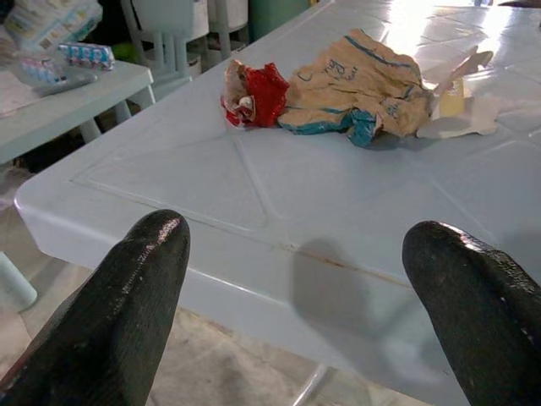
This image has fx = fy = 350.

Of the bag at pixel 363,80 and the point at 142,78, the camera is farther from the point at 142,78.
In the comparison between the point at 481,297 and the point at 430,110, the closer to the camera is the point at 481,297.
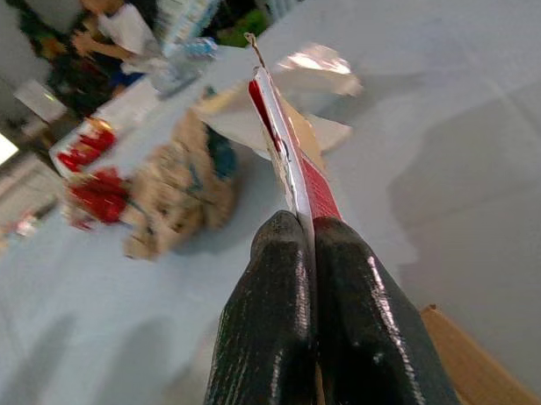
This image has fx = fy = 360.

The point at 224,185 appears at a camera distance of 25.1 cm.
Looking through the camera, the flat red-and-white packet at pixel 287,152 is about 10.3 cm away.
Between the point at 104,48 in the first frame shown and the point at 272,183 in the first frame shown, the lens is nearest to the point at 272,183 in the first frame shown.
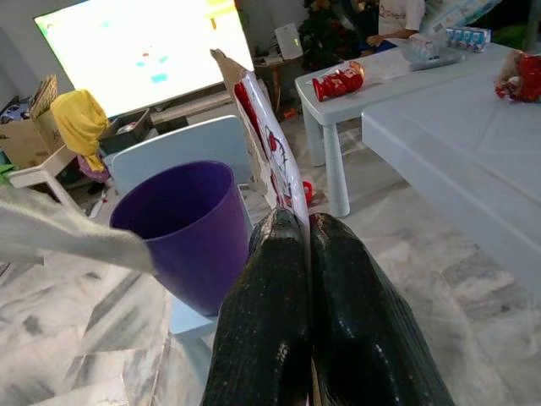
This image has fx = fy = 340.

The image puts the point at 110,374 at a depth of 110.8 cm.
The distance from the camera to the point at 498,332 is 88.3 cm.
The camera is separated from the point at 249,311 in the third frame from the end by 16.7 cm.
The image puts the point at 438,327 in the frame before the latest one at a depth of 14.7 cm.
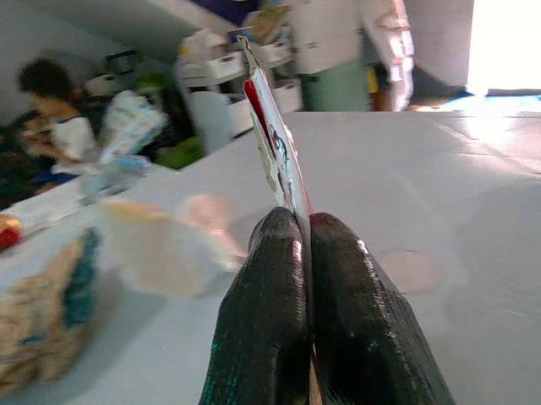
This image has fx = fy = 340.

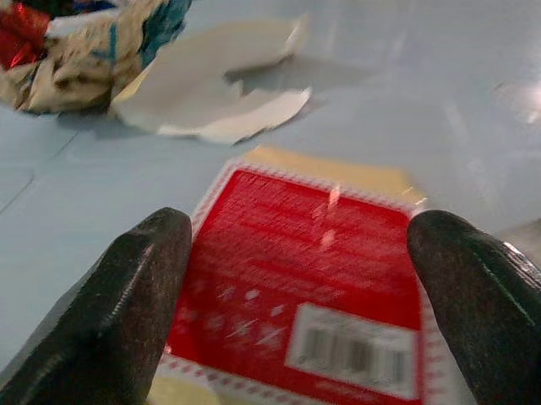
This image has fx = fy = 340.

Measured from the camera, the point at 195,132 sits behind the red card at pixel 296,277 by 8.4 cm.
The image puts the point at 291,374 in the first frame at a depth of 84.9 cm.
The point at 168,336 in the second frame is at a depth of 21.1 cm.
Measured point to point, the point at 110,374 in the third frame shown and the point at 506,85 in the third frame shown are 126.3 cm apart.
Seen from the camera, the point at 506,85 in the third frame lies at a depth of 35.8 cm.
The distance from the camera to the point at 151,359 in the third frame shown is 110.6 cm.
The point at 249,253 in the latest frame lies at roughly 11.2 cm from the camera.
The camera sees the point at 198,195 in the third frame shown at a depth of 85.8 cm.
